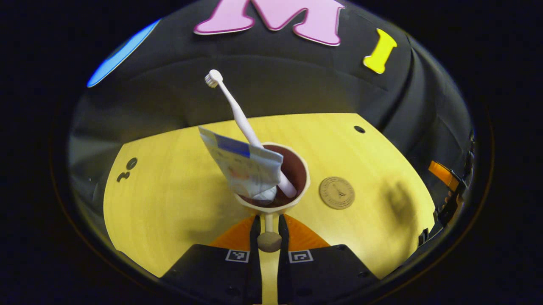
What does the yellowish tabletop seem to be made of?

It seems to be made of light wood or a wood-look material.

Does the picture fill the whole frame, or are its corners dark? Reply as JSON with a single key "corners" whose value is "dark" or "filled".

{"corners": "dark"}

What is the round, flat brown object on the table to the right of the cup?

It looks like a coaster

Who's closer to the camera, the spot at (173,87) or the spot at (232,147)?

the spot at (232,147)

